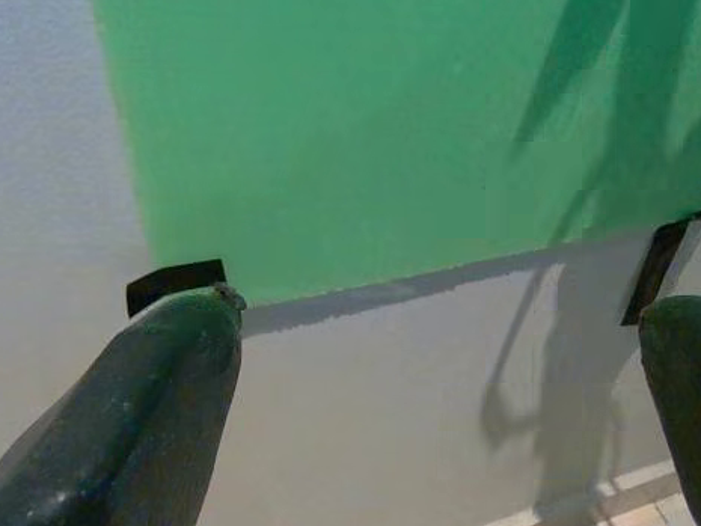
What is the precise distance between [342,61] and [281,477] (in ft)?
1.11

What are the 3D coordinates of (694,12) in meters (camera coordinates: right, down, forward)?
(0.166, -0.121, 0.284)

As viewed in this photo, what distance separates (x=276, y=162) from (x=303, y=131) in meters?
0.02

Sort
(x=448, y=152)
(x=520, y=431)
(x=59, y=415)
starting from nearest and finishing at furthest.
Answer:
(x=59, y=415) < (x=448, y=152) < (x=520, y=431)

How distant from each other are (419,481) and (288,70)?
45.1cm

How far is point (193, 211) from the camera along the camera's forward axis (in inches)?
10.69

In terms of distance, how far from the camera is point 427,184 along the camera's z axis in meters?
0.30

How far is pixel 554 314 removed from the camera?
1.453 feet

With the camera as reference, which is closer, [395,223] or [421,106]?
[421,106]

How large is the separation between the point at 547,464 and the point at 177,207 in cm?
56.8

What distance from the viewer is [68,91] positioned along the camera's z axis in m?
0.23

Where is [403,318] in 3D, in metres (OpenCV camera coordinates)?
(0.033, 0.035, 0.385)

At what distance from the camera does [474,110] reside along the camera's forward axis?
0.28 m

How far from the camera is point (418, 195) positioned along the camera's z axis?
0.31 meters

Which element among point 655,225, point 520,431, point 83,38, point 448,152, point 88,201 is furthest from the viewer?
point 520,431

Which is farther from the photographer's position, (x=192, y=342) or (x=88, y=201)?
(x=88, y=201)

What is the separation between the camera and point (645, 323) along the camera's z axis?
9.7 centimetres

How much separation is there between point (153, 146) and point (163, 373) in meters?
0.19

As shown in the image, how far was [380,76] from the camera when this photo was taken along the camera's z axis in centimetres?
25.5

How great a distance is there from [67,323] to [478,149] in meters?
0.21

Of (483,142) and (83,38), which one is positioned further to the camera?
(483,142)

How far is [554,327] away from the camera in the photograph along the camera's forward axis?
0.46m

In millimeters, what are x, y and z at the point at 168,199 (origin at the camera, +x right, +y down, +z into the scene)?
(-76, -27, 264)
